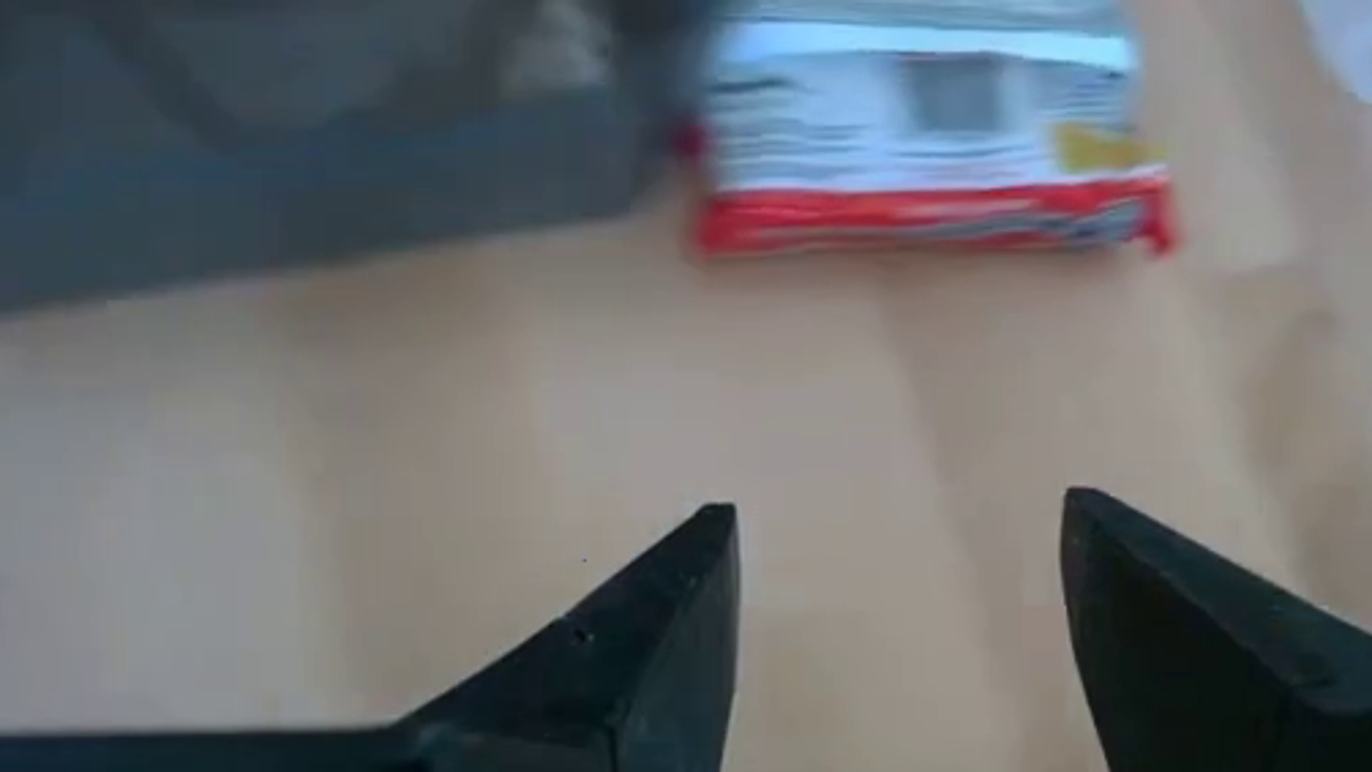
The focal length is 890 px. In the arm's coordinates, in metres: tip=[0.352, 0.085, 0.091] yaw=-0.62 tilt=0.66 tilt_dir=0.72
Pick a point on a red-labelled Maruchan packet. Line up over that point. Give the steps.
Red-labelled Maruchan packet: at (923, 94)
Where the gripper would land: (780, 599)
Error right in the image ≈ 0.032 m
Error up in the image ≈ 0.121 m
Image right, in the arm's axes = (cos(yaw), sin(yaw)) = (cos(-0.62), sin(-0.62)) = (0.814, -0.581)
Image up, in the arm's axes = (-sin(yaw), cos(yaw)) = (0.581, 0.814)
Move = error right × image right + error up × image up = 0.032 × (0.814, -0.581) + 0.121 × (0.581, 0.814) = (0.096, 0.080) m
Target = tip + move = (0.352, 0.085) + (0.096, 0.080) = (0.448, 0.165) m
Distance to move = √(0.096² + 0.080²) = 0.125 m
Lined up before the move (within 0.02 m)? 0.125 ≥ 0.02, so no
